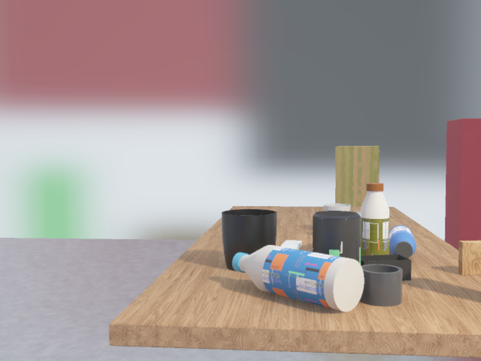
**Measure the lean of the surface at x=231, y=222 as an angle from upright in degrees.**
0

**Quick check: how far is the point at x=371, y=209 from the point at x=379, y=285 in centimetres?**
24.1

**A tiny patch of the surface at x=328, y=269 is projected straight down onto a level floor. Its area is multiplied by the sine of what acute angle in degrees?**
42

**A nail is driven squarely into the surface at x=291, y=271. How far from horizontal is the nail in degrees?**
20

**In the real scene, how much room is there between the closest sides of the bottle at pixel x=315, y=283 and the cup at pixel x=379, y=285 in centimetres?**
0.9

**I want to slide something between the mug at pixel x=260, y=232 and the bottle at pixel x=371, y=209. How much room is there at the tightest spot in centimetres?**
15.0

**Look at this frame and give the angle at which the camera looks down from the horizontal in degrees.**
4

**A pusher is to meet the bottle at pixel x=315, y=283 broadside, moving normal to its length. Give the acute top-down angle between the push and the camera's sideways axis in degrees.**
44

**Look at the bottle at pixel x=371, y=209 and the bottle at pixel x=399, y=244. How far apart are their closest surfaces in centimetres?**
2.5

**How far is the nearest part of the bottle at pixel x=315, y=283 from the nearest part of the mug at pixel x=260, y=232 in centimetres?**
6.0

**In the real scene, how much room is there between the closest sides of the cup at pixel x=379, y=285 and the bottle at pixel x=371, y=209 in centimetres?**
16.9

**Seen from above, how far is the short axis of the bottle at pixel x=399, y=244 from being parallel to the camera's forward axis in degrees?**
76

